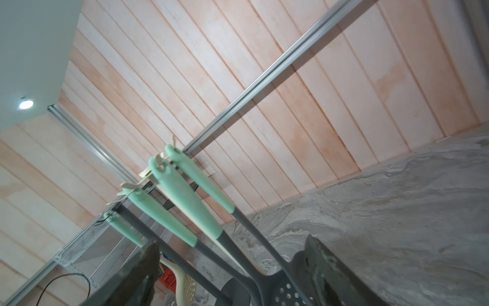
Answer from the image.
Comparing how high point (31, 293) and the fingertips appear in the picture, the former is lower.
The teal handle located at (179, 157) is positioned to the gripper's left.
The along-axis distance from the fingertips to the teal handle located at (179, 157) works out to 0.107 m.
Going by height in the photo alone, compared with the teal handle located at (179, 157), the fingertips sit lower.
